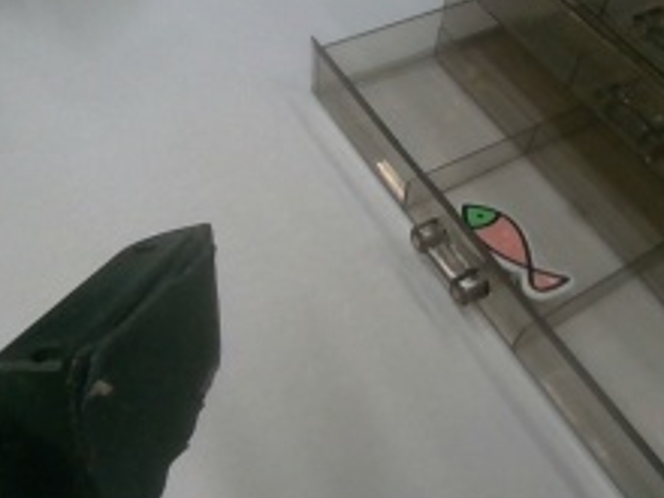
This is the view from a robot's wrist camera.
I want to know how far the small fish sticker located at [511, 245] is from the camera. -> Depth: 252 mm.
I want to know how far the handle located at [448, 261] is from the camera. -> Depth: 233 mm.
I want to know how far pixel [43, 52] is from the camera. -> Depth: 305 mm.
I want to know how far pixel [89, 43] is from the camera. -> Depth: 310 mm.
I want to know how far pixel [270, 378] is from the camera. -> Depth: 221 mm.
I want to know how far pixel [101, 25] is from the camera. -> Depth: 318 mm.
